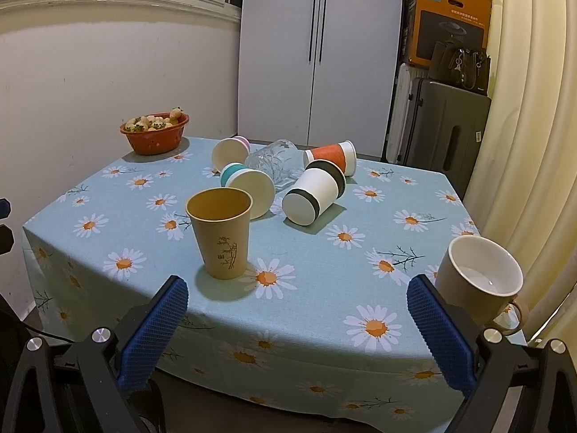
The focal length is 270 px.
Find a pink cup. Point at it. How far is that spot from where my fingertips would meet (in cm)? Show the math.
Where the fingertips would meet: pixel (297, 278), depth ≈ 12.9 cm
Pink cup: pixel (231, 151), depth ≈ 50.5 cm
Forward = object depth − fingertip depth = 50.5 − 12.9 = 37.6 cm
Right of the fingertips ≈ -12.2 cm
Down from the fingertips ≈ -13.5 cm
Straight-line distance = √(forward² + right² + down²) = √(37.6² + (-12.2)² + (-13.5)²) = 41.8 cm
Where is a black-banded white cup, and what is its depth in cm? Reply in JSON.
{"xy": [314, 193], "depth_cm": 37.8}
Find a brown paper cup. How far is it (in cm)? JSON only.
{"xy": [221, 233], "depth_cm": 25.7}
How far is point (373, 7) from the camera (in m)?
1.289
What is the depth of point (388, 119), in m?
1.630
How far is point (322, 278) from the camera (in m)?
0.309
